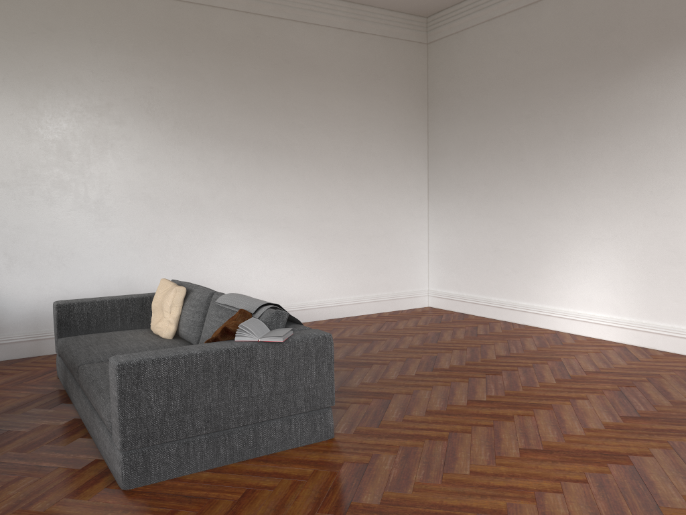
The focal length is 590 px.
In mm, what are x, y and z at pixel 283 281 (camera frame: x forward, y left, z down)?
(7282, 727, 141)

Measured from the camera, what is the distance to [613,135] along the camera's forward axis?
19.5 feet

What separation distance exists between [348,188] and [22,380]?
4337mm

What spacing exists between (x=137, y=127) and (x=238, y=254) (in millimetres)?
1760

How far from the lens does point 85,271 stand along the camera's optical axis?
6074mm

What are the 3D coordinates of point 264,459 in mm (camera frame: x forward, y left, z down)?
(3292, 436, 1048)

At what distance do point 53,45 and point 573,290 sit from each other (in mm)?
5878

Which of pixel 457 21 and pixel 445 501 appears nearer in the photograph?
pixel 445 501

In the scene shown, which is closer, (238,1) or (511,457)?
(511,457)

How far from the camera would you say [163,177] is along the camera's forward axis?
6424 mm

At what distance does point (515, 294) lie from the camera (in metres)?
7.15

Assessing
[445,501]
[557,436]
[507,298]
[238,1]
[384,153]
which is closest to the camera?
[445,501]

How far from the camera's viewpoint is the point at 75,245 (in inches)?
237

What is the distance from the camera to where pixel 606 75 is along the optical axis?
19.5 ft

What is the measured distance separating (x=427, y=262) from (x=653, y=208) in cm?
336

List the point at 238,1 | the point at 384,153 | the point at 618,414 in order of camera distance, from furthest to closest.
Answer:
the point at 384,153, the point at 238,1, the point at 618,414

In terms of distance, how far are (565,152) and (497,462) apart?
14.0 feet

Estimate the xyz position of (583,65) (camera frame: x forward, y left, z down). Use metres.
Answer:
(6.17, -2.50, -2.13)

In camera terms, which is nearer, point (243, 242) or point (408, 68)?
point (243, 242)

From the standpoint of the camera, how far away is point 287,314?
3.59 m

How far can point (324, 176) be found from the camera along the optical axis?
748 centimetres

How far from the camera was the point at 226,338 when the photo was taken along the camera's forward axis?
335 cm

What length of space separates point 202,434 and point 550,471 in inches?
72.0
